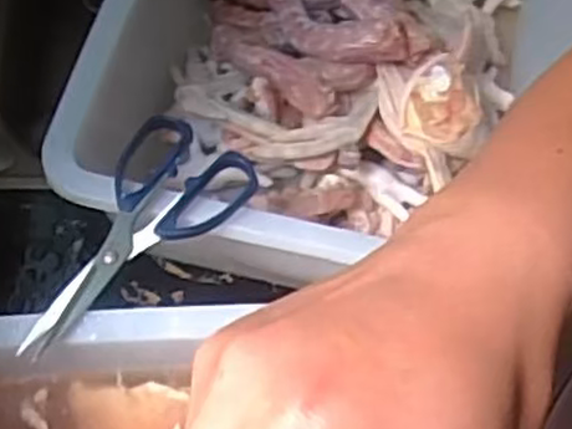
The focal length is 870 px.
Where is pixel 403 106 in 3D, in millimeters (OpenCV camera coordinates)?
(97, -91, 722)

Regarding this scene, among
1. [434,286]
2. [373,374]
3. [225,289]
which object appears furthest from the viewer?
[225,289]

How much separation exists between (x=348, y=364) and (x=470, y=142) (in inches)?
21.45

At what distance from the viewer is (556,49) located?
93.4cm

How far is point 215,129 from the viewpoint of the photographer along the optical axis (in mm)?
763

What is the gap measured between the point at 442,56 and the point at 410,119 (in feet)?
0.192

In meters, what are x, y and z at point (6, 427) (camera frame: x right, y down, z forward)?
(-0.174, 0.132, 0.543)

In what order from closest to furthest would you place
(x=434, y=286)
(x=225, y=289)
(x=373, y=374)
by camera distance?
(x=373, y=374)
(x=434, y=286)
(x=225, y=289)

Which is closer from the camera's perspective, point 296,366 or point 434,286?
point 296,366

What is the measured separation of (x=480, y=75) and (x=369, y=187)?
18.7 centimetres

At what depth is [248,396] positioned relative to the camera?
192 millimetres

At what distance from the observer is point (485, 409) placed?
0.633 ft

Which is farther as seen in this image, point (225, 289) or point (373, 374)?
point (225, 289)

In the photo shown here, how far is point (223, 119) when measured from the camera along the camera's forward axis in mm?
726

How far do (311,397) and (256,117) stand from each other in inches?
21.91

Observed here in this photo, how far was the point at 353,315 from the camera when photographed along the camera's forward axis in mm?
208

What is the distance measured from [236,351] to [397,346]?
0.122 feet

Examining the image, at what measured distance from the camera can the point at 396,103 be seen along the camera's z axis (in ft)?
2.446

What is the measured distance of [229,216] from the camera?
22.52 inches

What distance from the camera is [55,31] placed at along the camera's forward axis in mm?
1051

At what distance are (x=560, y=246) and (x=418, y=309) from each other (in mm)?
49

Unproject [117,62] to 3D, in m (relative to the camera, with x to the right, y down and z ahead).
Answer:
(-0.147, -0.133, 0.753)
